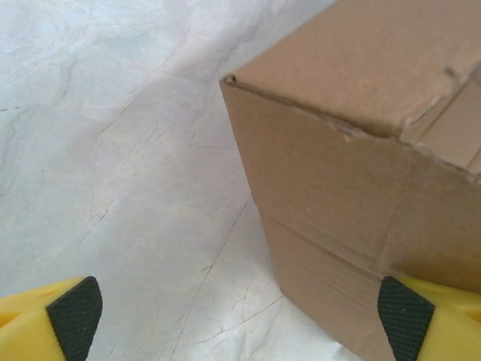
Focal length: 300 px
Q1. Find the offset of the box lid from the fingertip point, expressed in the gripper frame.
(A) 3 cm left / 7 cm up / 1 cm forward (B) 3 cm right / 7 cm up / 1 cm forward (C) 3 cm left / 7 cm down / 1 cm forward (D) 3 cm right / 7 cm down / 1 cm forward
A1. B

